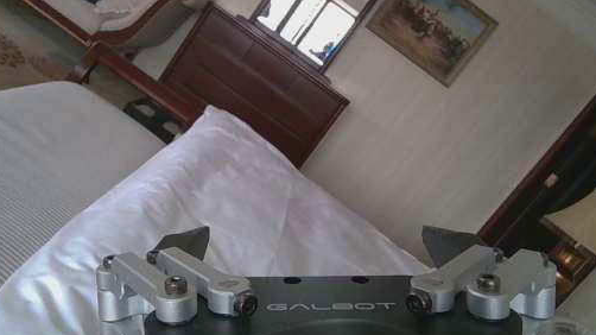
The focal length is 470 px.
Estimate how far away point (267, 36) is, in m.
3.407
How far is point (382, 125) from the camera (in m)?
3.699
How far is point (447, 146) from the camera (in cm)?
371.6
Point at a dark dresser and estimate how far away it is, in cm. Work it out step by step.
Pixel: (230, 65)
Edges: (186, 39), (326, 131)
Size in the image = √((326 - 186)² + (131 - 39)²) = 168 px
Physical size ≈ 113.1 cm
Distance = focal length × physical size / size in the image = 470 × 113.1 / 168 = 316.4 cm
